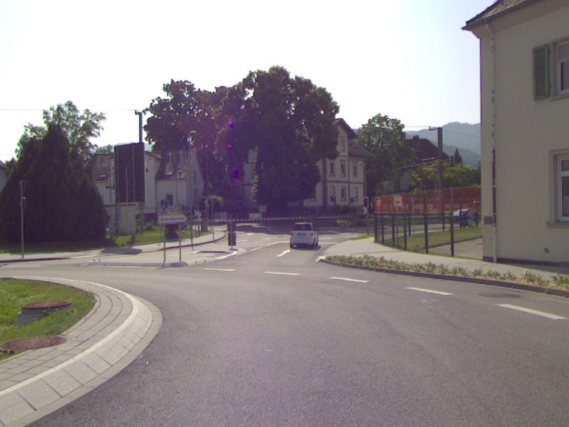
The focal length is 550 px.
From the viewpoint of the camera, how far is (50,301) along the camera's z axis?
8.17 m

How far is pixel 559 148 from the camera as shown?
19.0 metres

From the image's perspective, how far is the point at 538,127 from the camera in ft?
63.8

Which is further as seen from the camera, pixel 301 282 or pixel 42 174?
pixel 42 174

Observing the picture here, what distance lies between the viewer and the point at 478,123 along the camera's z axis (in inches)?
850

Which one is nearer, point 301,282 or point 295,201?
point 301,282

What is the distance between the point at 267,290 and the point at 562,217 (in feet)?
39.9

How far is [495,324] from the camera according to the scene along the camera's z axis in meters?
7.96

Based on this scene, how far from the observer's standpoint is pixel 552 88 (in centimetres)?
1911

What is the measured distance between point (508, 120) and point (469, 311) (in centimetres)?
1321

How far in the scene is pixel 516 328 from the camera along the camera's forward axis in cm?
773

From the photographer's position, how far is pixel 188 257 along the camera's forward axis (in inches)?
889

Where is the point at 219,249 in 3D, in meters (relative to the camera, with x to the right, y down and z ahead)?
(-3.28, 1.73, 27.07)

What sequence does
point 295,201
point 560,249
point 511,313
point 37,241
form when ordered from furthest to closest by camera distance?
1. point 295,201
2. point 37,241
3. point 560,249
4. point 511,313

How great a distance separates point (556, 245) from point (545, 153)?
2993mm

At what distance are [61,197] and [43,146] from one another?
14.4 ft

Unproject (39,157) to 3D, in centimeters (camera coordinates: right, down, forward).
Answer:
(-1601, -349, 3474)

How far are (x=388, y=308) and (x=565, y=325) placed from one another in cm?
257

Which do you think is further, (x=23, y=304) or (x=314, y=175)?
(x=314, y=175)

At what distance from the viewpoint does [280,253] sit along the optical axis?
2569 centimetres

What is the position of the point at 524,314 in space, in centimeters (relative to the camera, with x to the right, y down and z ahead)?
(370, 151, 889)

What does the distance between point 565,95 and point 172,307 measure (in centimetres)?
1545

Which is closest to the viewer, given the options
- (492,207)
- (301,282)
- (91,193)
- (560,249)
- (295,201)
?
(301,282)
